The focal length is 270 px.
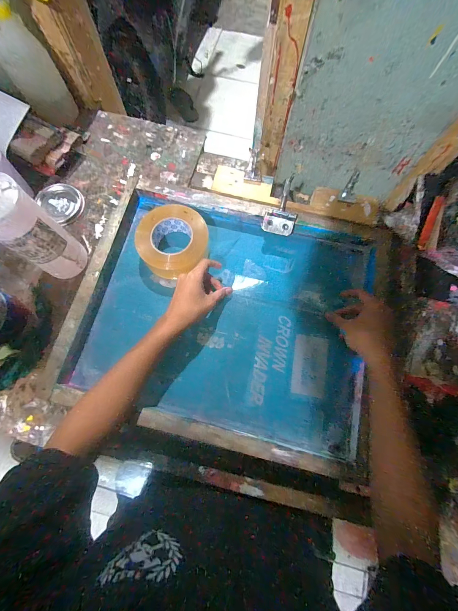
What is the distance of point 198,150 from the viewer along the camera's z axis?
0.630 metres

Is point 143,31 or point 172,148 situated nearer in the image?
point 172,148

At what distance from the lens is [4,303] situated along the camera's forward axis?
1.554 ft

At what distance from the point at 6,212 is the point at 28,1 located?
42.5 cm

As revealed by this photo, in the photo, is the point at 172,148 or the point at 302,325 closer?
the point at 302,325

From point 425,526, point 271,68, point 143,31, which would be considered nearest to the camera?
point 425,526

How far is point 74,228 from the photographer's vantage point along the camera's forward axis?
571 mm

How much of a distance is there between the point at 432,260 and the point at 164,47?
1.145 m

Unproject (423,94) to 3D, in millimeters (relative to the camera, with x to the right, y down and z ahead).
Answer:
(335, -364, 466)

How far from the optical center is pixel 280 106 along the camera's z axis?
1.793 ft

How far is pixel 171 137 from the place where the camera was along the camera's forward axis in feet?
2.076

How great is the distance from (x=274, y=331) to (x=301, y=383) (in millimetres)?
106

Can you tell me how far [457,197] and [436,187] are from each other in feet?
0.279

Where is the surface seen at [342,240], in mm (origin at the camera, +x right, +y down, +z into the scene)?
(222, -128, 532)

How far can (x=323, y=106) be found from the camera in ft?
1.727

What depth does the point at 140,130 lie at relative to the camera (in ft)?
2.097

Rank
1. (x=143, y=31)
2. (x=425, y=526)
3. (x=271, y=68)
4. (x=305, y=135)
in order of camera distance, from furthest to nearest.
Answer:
(x=143, y=31), (x=305, y=135), (x=271, y=68), (x=425, y=526)

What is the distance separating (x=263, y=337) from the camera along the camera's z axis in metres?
0.516

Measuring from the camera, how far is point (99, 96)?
63.3 centimetres

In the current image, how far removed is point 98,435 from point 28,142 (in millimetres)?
582

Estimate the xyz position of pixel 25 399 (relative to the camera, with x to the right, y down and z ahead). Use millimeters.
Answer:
(-365, 170, 488)

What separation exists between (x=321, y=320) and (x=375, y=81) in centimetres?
42.7

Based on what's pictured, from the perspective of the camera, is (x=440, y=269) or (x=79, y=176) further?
(x=79, y=176)
